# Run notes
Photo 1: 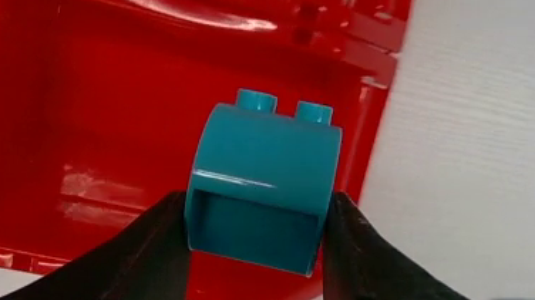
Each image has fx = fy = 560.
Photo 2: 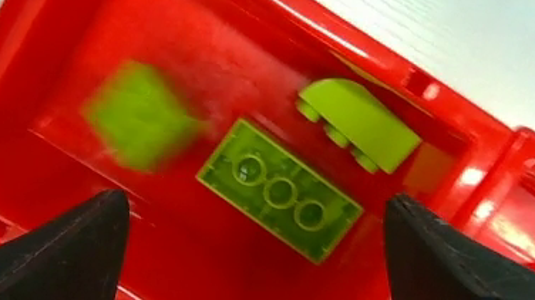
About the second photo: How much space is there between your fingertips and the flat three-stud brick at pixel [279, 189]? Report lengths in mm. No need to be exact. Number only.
83
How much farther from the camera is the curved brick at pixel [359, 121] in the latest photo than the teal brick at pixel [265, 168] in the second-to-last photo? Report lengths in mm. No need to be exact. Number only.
82
